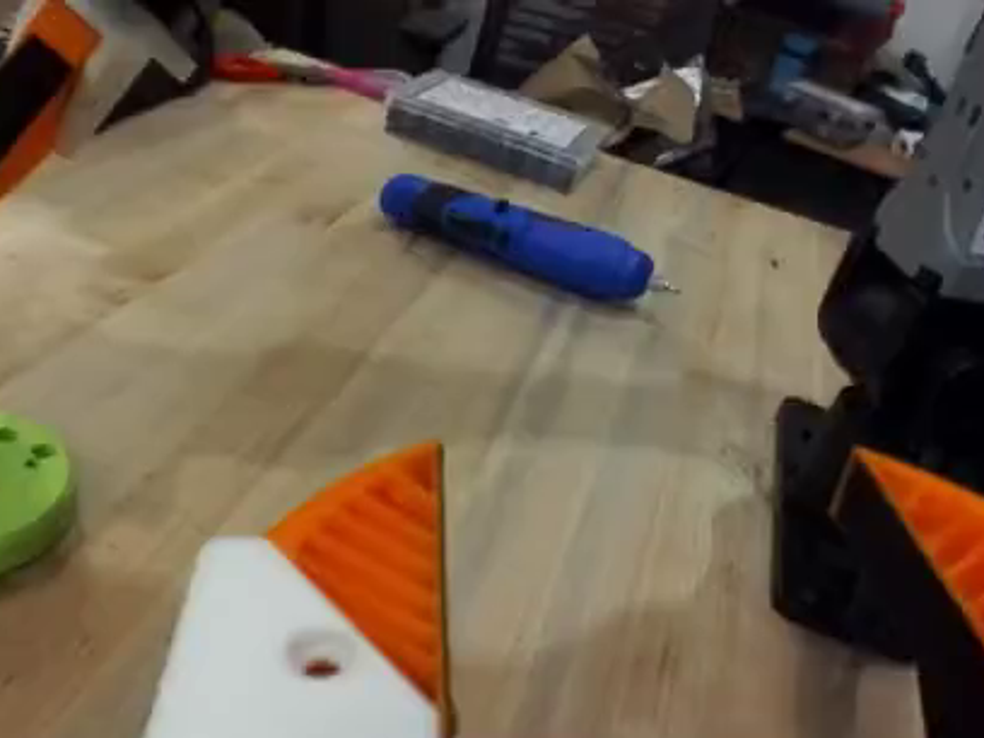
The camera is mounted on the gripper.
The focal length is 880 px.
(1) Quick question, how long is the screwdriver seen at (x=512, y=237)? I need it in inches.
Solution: 8.3 inches, roughly.
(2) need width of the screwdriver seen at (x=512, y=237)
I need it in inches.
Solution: Looks like 1.7 inches.
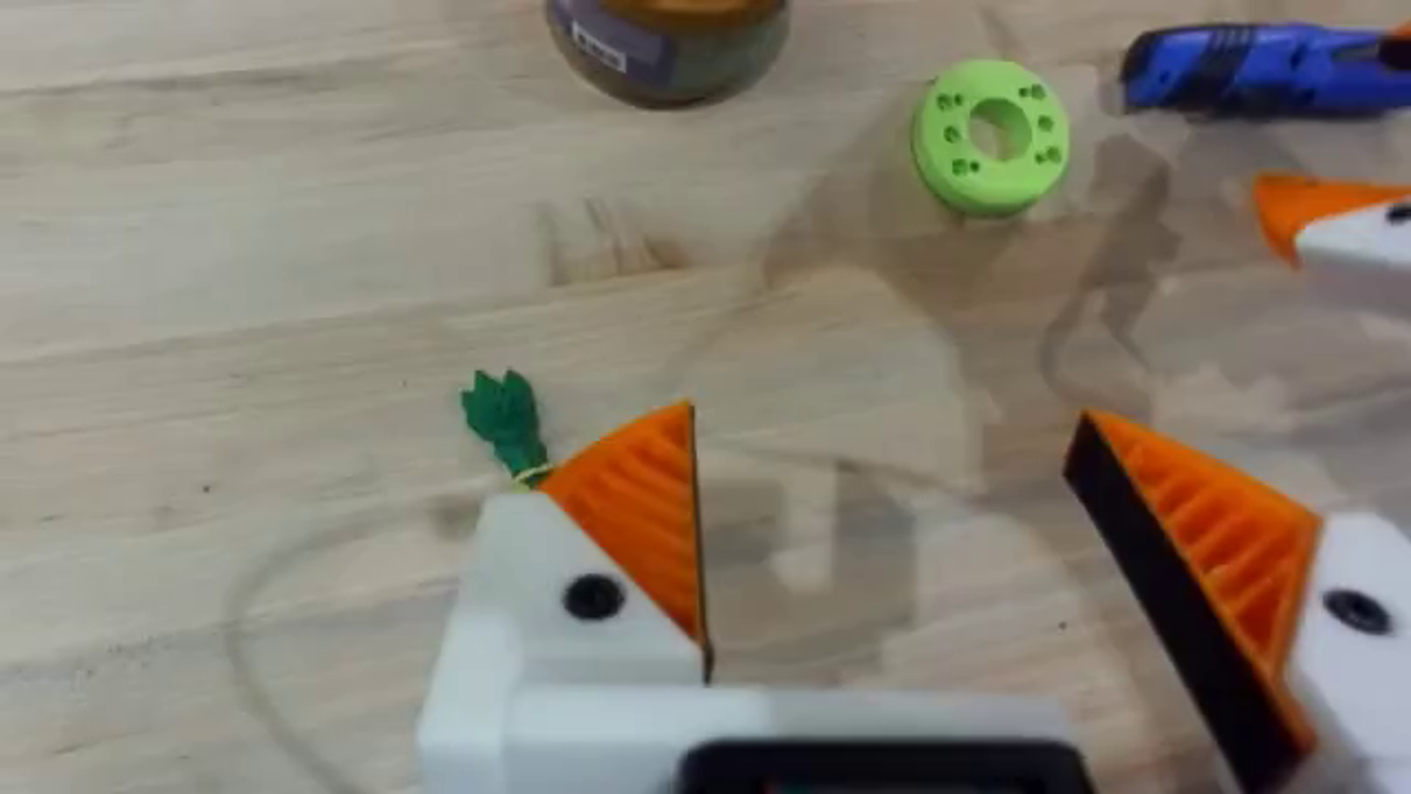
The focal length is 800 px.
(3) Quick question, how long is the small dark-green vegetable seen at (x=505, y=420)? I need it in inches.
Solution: 2.0 inches, roughly.
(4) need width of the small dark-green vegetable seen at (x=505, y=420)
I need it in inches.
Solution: Looks like 1.2 inches.
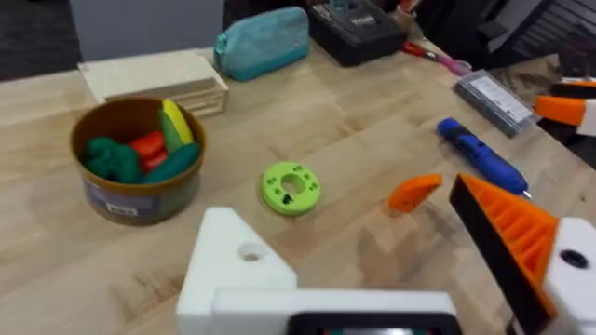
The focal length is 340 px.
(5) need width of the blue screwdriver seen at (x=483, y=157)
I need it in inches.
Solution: Looks like 1.9 inches.
